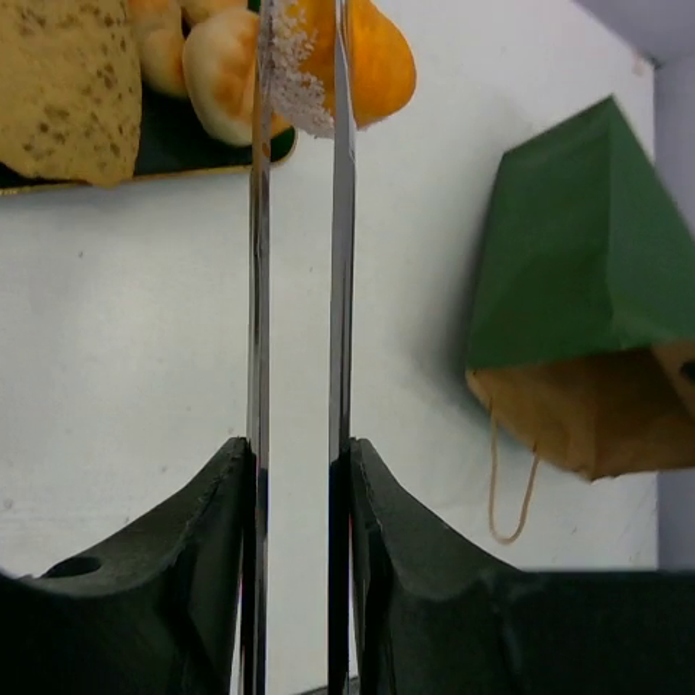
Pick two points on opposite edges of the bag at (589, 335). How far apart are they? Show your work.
Physical size ~ 32.1 cm
Opposite edges: (528, 142), (632, 472)
Apparent size = sqrt((632 - 528)**2 + (472 - 142)**2) = 346 px
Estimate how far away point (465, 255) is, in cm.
52.9
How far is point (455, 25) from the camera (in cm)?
53.7
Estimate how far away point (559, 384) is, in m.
0.534
